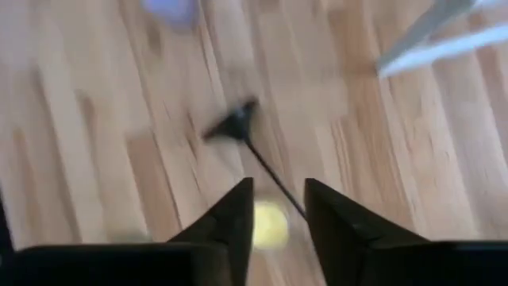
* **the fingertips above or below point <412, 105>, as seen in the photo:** below
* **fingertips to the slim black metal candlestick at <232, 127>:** 193 millimeters
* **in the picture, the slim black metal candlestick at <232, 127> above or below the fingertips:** above
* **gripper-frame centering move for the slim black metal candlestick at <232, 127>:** 42 millimeters left / 30 millimeters down
